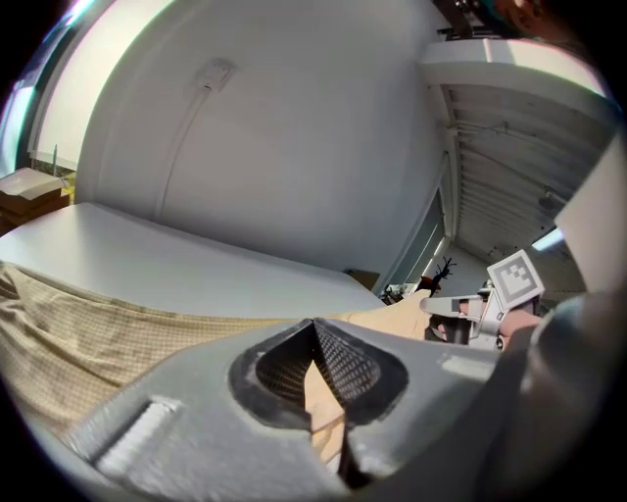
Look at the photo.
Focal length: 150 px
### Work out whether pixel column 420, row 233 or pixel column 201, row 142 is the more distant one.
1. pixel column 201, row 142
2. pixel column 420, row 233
2.

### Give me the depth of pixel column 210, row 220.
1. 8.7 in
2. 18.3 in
2.

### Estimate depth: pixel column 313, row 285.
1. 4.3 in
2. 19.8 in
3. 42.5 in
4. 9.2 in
2.

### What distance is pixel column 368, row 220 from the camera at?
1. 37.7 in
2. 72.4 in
1.

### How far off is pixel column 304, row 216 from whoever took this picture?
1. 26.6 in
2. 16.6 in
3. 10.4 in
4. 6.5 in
1.

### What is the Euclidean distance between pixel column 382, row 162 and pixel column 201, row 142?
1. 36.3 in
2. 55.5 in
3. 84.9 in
1.

